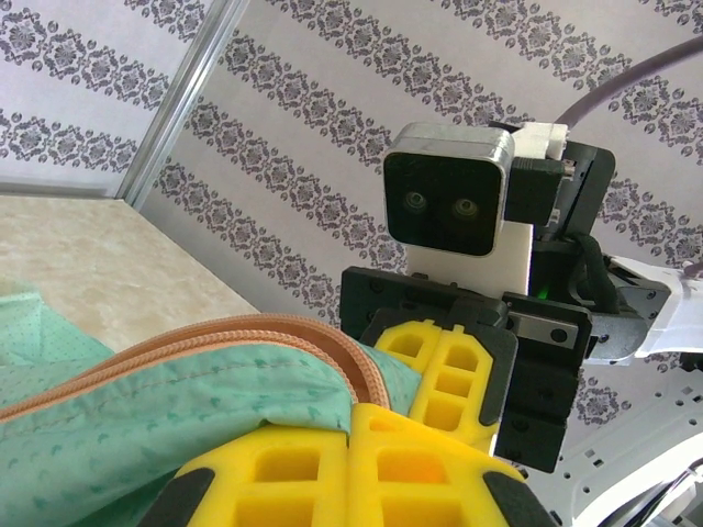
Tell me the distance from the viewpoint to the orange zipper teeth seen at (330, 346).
Around 10.4cm.
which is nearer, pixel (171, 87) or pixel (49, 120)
Pixel (49, 120).
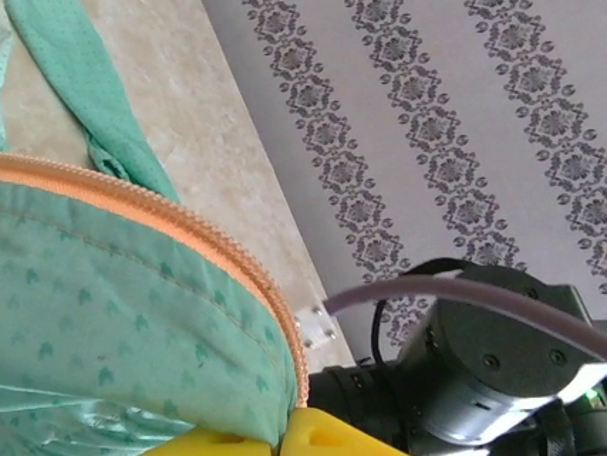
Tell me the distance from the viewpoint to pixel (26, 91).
Around 37.0cm.
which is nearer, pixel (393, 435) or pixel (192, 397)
Pixel (192, 397).
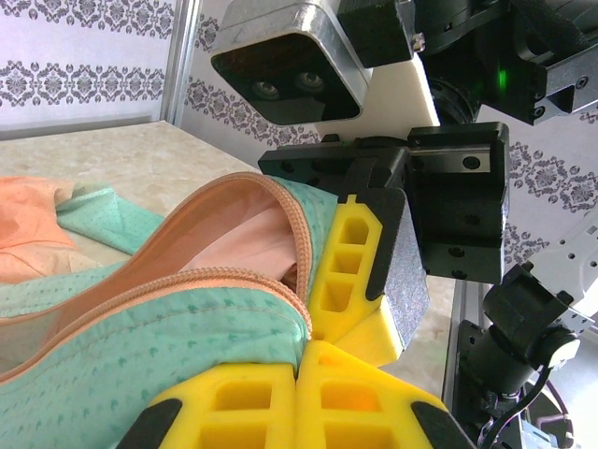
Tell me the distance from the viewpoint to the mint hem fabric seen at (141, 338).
Around 8.1cm.
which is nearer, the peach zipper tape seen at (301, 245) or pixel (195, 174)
The peach zipper tape seen at (301, 245).
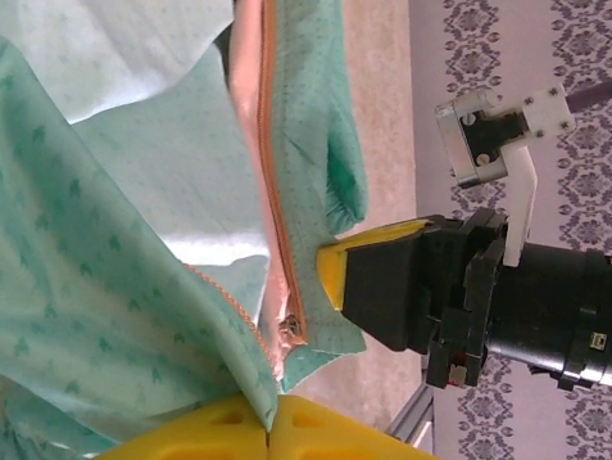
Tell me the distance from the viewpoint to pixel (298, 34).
Around 27.5cm.
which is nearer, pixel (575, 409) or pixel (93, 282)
Pixel (93, 282).
